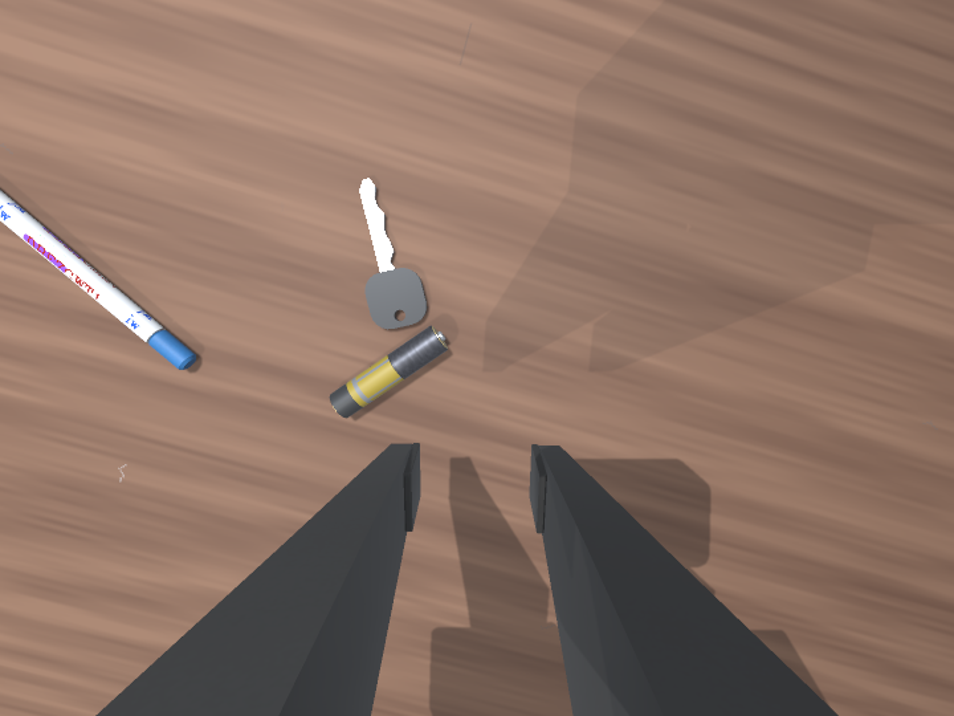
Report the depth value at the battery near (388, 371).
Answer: 15.7 cm
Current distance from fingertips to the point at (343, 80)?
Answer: 13.5 cm
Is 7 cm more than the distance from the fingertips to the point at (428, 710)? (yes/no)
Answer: No
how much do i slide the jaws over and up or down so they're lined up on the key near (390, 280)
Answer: Left 3.0 cm / up 4.6 cm
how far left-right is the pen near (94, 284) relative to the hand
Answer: Left 12.9 cm
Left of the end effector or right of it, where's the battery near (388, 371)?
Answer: Left
